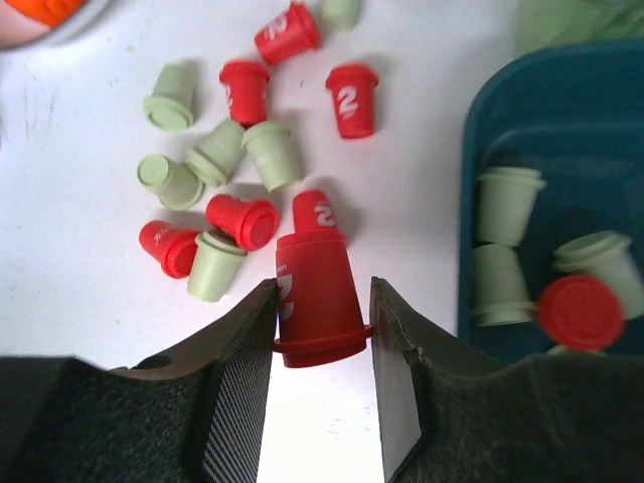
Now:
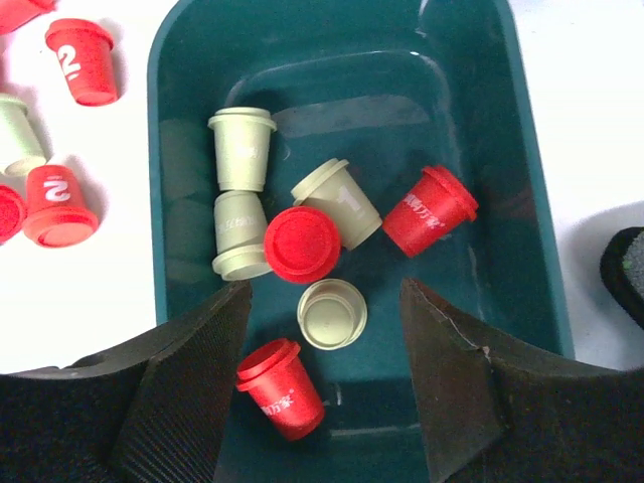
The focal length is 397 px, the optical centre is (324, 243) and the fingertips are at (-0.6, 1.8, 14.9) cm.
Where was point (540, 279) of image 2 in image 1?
out of view
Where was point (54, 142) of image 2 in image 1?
[308, 166]
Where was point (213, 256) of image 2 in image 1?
[474, 303]
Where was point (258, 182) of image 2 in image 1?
[518, 238]
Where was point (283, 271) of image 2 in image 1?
[565, 336]
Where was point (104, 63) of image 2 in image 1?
[373, 103]
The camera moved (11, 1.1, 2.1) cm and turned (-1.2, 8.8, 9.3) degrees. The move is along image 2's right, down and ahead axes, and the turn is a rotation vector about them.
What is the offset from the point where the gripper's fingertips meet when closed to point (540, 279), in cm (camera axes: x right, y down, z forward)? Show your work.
Match in image 1: out of view, so can't triangulate
Depth: about 16.0 cm
Right of the camera = (x - centre x) * depth / focal length = (540 - 324) * 16.0 / 397 = 8.7 cm
Down from the camera = (y - centre y) * depth / focal length = (279 - 243) * 16.0 / 397 = 1.5 cm
From the fingertips = (right, down, depth) - fingertips = (8.7, 1.5, 16.0) - (-0.6, 1.8, 14.9) = (9.3, -0.3, 1.1) cm
Between the fingers? no
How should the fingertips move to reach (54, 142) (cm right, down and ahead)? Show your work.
Match in image 1: (308, 166)
Lens distortion: small
Corrected for the turn = (308, 166) rotated by (1.2, -8.8, -9.3) degrees = (233, 164)
Disparity in x = 233 - 54 = 179 px
Pixels from centre = 233 - 324 = -91 px
Depth = (focal length * move right - pixels from centre * move ahead) / disparity = (397 * 11 - (-91) * 2.1) / 179 = (4367 - (-191.1)) / 179 = 4558.1 / 179 = 25.5 cm
Right of the camera: about -17.6 cm
Down from the camera: about -6.6 cm
From the fingertips = (right, down, depth) - fingertips = (-17.6, -6.6, 25.5) - (-0.6, 1.8, 14.9) = (-17.0, -8.4, 10.6) cm
Between the fingers? no
